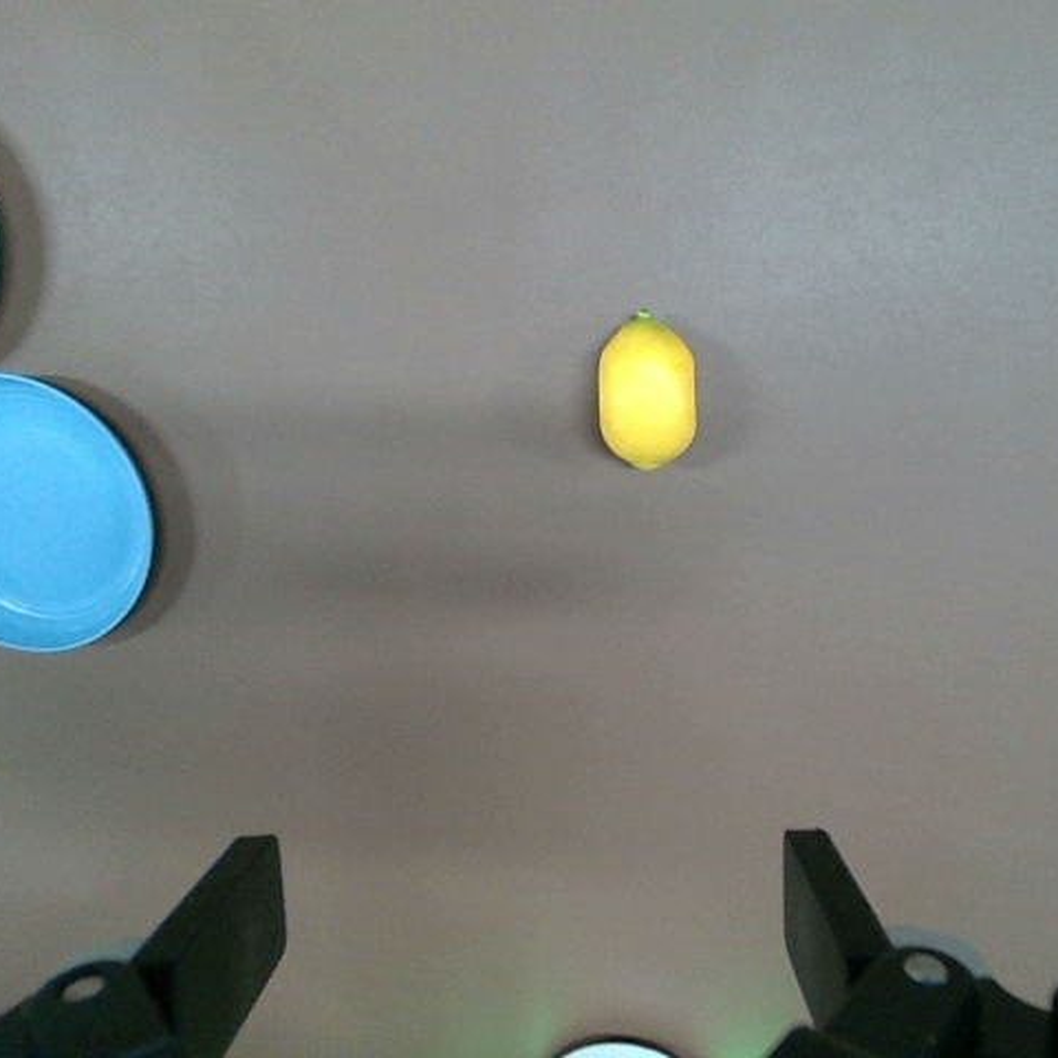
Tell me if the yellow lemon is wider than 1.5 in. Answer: yes
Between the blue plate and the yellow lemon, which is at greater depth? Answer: the blue plate
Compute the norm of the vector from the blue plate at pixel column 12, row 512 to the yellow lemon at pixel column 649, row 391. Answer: roughly 18.6 in
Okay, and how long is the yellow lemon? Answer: roughly 3.6 in
